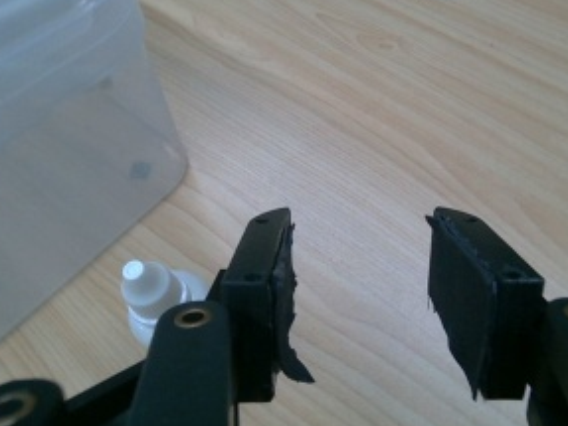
How far apart are the spot at (309, 102) and the spot at (420, 276) in real space, point to point? Report lengths in millimeters. Return JSON. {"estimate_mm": 133}
Who's farther from the camera here, the spot at (97, 88) or the spot at (139, 127)? Return JSON. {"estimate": "spot at (139, 127)"}
From this vantage point, how far off is the spot at (420, 276)? Report lengths in millimeters. Return JSON. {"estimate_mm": 213}
The spot at (24, 234) and the spot at (282, 179): how much farther off is the second one? Report lengths in millimeters. Return JSON. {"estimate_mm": 62}
